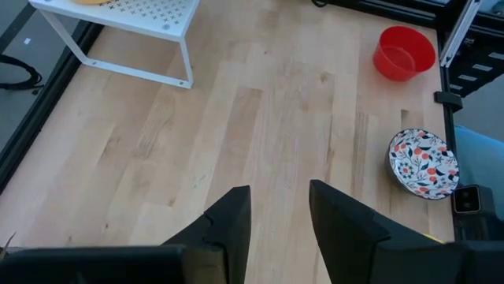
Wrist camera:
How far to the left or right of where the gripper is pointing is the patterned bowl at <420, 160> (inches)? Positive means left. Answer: -11.3
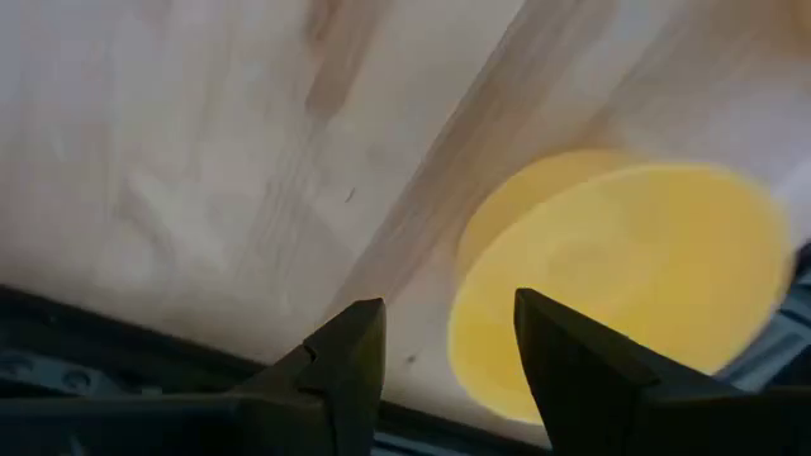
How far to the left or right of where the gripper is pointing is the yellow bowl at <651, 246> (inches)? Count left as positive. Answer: -4.0
